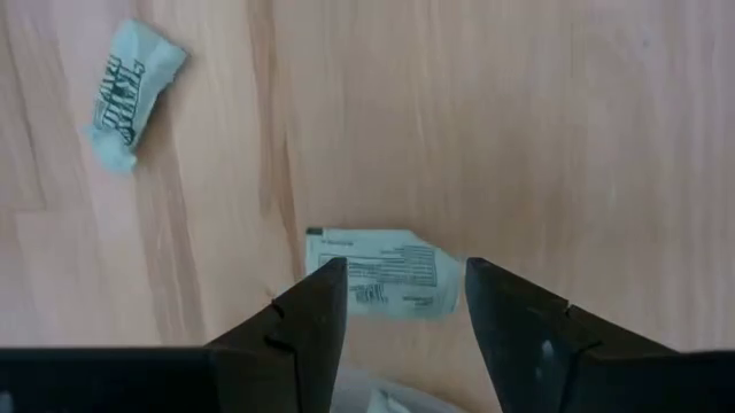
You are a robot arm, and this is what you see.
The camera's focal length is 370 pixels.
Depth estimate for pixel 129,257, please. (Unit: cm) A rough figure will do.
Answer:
16
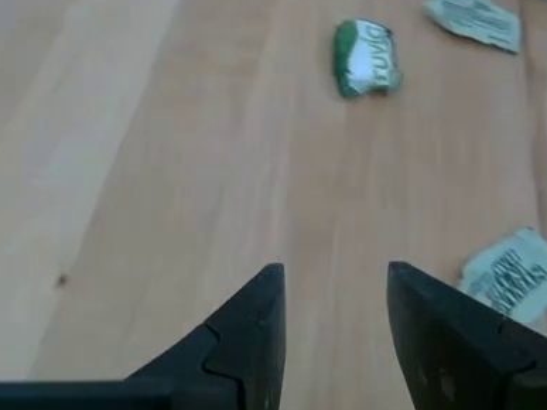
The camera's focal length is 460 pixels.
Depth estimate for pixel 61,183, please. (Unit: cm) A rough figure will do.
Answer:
18
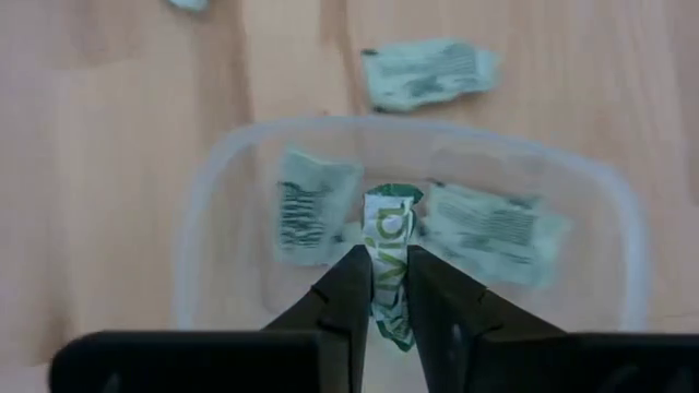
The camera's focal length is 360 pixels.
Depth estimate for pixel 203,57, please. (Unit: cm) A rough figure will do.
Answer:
16
